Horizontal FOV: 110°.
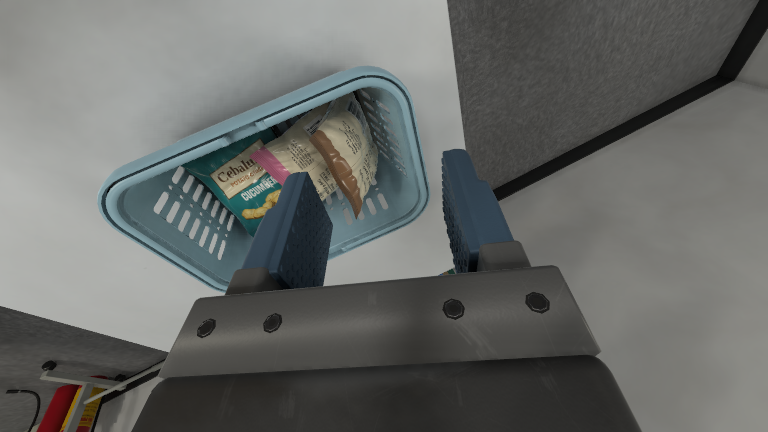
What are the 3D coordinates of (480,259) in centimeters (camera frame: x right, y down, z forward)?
(2.8, 1.2, 7.8)

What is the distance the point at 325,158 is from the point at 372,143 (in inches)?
3.83

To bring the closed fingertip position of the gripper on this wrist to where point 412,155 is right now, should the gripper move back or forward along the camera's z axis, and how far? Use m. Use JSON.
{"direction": "forward", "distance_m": 0.145}

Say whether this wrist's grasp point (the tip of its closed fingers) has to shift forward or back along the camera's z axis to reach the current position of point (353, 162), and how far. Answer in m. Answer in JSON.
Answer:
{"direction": "forward", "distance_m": 0.145}

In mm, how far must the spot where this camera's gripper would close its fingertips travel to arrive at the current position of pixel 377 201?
228

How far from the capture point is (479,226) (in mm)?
82

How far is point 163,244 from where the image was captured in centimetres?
25.7

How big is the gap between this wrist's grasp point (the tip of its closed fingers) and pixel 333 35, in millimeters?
243

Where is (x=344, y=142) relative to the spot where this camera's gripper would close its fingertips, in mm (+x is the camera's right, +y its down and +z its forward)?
(-37, -61, 134)

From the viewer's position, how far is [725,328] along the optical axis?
1000 mm

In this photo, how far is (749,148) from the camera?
1.35 m

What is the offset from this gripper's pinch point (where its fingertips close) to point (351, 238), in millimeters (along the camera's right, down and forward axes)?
(-39, 39, 206)

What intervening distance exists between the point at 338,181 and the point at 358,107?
0.295ft

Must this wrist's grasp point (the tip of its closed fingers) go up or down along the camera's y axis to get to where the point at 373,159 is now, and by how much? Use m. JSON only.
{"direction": "up", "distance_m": 0.055}

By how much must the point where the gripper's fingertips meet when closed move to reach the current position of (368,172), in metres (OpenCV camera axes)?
(-0.016, -0.038, 0.174)

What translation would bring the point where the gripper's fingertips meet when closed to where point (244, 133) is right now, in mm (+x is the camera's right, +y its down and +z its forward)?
(-109, -54, 85)

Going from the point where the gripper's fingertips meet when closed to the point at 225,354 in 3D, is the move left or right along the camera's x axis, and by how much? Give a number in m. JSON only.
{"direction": "left", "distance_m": 0.035}

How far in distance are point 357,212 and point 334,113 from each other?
0.353ft

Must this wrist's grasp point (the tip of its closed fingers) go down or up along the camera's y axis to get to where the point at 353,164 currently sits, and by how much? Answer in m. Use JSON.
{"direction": "up", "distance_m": 0.041}

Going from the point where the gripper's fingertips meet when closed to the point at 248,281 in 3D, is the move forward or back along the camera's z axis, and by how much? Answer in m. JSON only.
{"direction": "back", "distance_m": 0.049}
